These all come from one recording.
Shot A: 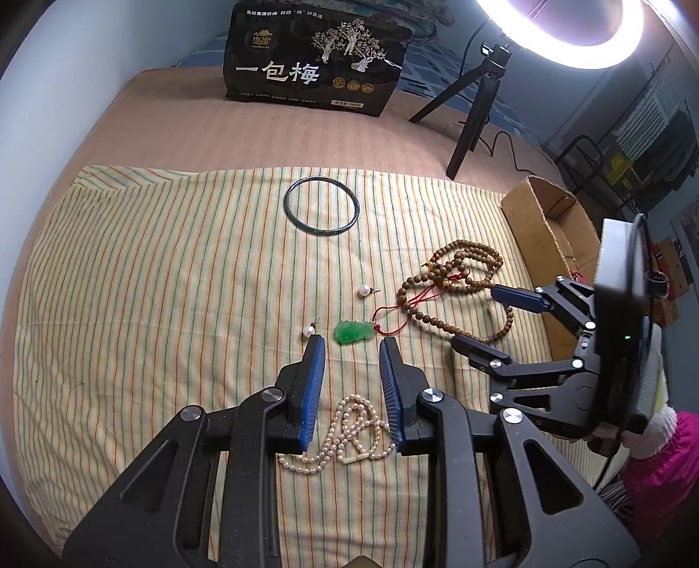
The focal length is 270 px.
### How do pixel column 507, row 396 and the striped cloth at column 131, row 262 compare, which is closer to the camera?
Closer: pixel column 507, row 396

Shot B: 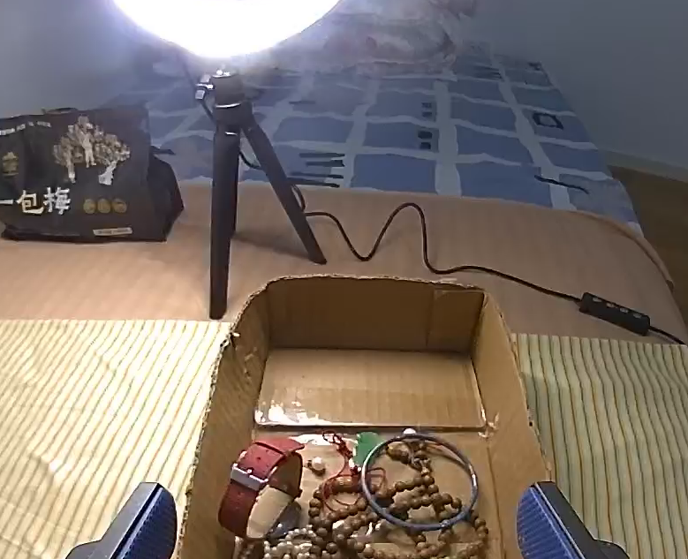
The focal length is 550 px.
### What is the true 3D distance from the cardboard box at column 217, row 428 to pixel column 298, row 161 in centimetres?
Approximately 52.2 cm.

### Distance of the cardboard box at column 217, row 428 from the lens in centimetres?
Approximately 29.0 cm.

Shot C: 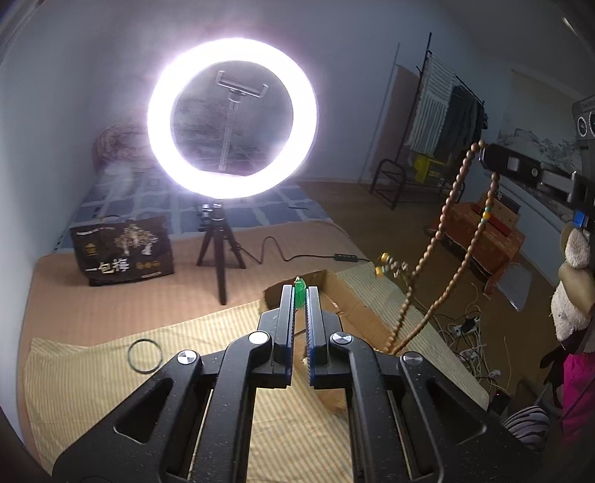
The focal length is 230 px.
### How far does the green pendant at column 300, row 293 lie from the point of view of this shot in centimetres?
That's 11.5 cm.

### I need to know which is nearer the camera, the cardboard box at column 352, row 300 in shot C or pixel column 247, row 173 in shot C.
Pixel column 247, row 173 in shot C.

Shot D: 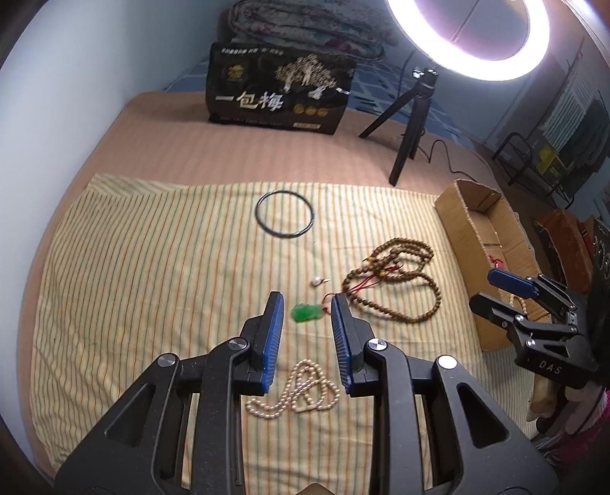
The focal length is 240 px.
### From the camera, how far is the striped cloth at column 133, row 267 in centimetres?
Approximately 19.8 cm.

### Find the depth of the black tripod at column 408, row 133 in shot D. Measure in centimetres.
That's 31.8 cm.

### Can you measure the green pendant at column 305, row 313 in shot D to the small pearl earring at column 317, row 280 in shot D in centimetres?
Estimated: 3.6 cm.

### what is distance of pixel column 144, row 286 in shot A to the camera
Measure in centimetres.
16.3 cm or so.

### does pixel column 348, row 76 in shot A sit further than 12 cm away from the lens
yes

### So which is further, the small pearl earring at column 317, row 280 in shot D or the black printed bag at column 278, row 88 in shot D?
the black printed bag

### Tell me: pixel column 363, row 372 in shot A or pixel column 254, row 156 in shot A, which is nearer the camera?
The nearer one is pixel column 363, row 372 in shot A.

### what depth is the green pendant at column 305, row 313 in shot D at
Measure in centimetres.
It's 21.9 cm away.

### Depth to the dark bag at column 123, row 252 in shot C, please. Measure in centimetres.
I'd say 38.0 cm.

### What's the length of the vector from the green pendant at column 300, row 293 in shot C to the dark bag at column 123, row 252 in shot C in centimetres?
Straight line: 45.0 cm.

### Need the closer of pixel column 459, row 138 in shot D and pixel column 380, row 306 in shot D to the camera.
The nearer one is pixel column 380, row 306 in shot D.

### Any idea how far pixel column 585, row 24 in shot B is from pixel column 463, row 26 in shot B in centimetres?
~59.6 cm

